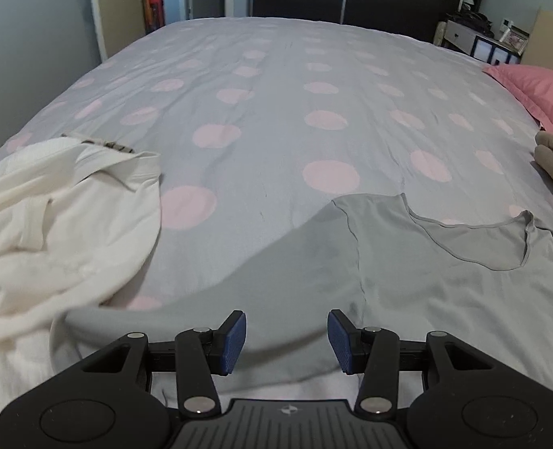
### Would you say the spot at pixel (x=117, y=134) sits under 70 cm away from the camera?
yep

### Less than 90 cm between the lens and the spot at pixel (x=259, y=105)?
yep

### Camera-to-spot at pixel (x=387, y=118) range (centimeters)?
approx. 51.2 cm

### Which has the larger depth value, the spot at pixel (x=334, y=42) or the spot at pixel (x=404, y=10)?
the spot at pixel (x=404, y=10)

